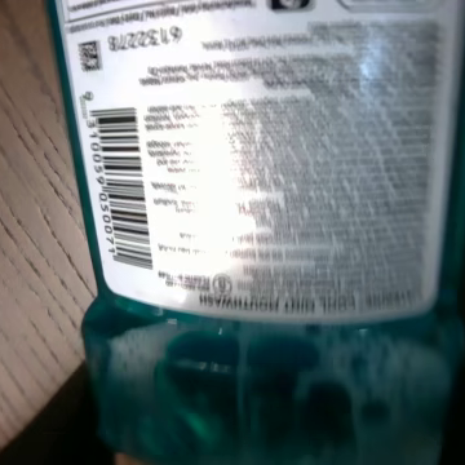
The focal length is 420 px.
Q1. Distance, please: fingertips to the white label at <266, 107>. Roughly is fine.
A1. 0.07 m from the fingertips.

